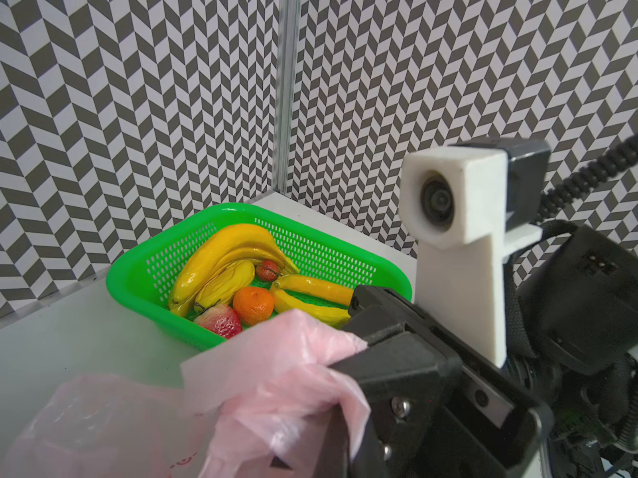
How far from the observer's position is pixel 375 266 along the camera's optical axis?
0.44m

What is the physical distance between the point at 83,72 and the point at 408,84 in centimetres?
52.2

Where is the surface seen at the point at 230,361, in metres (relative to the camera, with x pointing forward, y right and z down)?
(0.076, -0.025, 0.033)

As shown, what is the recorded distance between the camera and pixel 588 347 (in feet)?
0.42

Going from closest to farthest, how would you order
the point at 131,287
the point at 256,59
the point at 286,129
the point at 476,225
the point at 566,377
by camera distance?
1. the point at 476,225
2. the point at 566,377
3. the point at 131,287
4. the point at 256,59
5. the point at 286,129

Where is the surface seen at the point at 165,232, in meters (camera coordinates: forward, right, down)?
(0.410, -0.220, -0.006)

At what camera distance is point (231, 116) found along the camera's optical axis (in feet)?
1.99

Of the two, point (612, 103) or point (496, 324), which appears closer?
point (496, 324)

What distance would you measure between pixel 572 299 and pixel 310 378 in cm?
15.0

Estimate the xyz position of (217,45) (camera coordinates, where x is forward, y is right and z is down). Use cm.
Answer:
(52.4, -17.7, -32.2)

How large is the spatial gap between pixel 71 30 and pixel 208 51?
194 mm

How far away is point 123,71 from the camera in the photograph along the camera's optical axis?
0.42 metres

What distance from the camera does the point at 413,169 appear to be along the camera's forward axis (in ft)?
0.33

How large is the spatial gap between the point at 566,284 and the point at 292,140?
691 millimetres

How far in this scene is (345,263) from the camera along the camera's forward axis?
0.46m

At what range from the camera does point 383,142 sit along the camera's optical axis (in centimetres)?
62.2

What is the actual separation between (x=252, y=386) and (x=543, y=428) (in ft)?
0.32

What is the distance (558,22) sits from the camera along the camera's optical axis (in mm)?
422

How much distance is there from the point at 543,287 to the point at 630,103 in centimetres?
51.5

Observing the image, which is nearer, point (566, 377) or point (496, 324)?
point (496, 324)

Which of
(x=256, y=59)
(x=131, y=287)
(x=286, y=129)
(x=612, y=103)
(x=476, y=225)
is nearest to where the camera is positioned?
(x=476, y=225)

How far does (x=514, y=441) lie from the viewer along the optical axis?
8.4 centimetres
